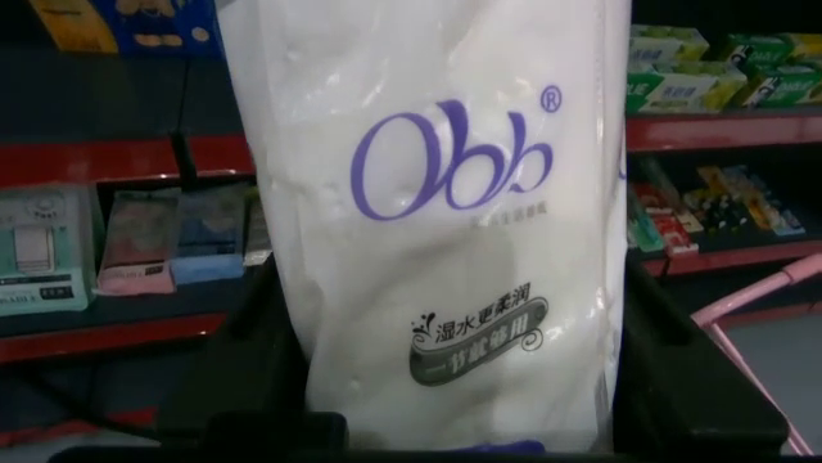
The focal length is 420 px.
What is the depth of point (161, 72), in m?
0.44
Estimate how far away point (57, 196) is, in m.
0.67
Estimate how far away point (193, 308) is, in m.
0.73
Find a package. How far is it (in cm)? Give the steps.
Location: (689, 85)
Opposite edges: (686, 62), (686, 112)
Apparent size = 112 − 62 = 50 px
True size ≈ 5.8 cm
Distance = focal length × true size ÷ apparent size = 420 × 5.8 ÷ 50 = 48.7 cm
